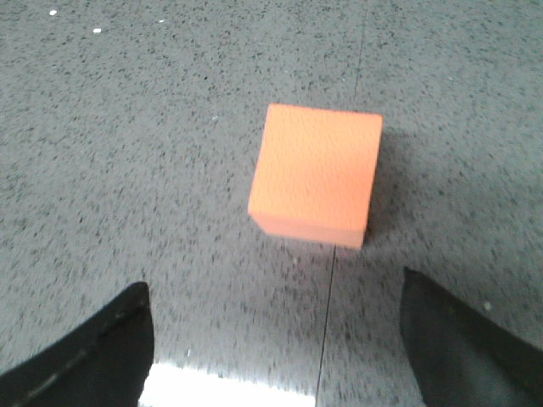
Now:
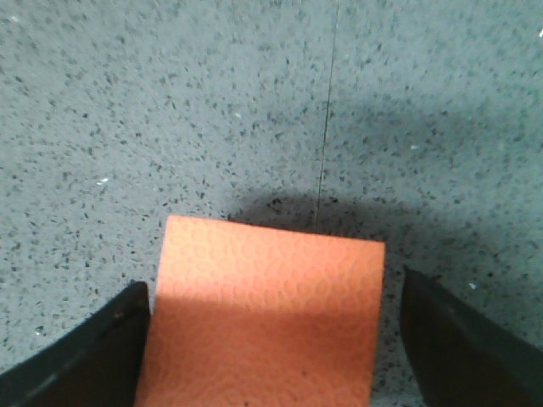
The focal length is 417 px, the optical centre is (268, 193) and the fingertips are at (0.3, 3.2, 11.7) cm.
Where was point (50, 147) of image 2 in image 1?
[184, 96]
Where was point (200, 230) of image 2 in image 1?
[285, 112]
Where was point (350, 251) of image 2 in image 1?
[363, 124]
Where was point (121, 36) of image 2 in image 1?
[228, 31]
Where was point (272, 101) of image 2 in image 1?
[322, 68]
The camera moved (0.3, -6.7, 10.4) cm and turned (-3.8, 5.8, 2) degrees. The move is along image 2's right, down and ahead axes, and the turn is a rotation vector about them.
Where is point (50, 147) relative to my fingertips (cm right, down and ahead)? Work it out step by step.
Same point in image 1: (184, 96)
Lens distortion: small
Without the rotation = (184, 96) rotated by (3.8, -5.8, -2) degrees = (133, 67)
Shift in x = 133 - 50 = 83 px
Pixels from centre = 133 - 268 = -135 px
Depth = (focal length × move right - pixels from centre × move ahead) / shift = (417 × 0.3 - (-135) × 10.4) / 83 = (125.1 - (-1404)) / 83 = 1529.1 / 83 = 18.4 cm
Right of the camera = (x - centre x) × depth / focal length = (50 - 268) × 18.4 / 417 = -9.6 cm
Down from the camera = (y - centre y) × depth / focal length = (147 - 193) × 18.4 / 417 = -2.0 cm
From the fingertips = (right, down, depth) - fingertips = (-9.6, -2.0, 18.4) - (0.3, 3.2, 11.7) = (-9.9, -5.2, 6.7) cm
Is that point where the fingertips would close? no
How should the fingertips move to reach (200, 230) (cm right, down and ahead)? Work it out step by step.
Same point in image 1: (285, 112)
Lens distortion: small
Without the rotation = (285, 112) rotated by (3.8, -5.8, -2) degrees = (239, 83)
Shift in y = 83 - 230 = -147 px
Pixels from centre = 83 - 193 = -110 px
Depth = (focal length × move down - pixels from centre × move ahead) / shift = (417 × (-6.7) - (-110) × 10.4) / (-147) = (-2793.9 - (-1144)) / (-147) = -1649.9 / (-147) = 11.2 cm
Right of the camera = (x - centre x) × depth / focal length = (200 - 268) × 11.2 / 417 = -1.8 cm
Down from the camera = (y - centre y) × depth / focal length = (230 - 193) × 11.2 / 417 = 1.0 cm
From the fingertips = (right, down, depth) - fingertips = (-1.8, 1.0, 11.2) - (0.3, 3.2, 11.7) = (-2.1, -2.2, -0.5) cm
Is that point where the fingertips would close? no
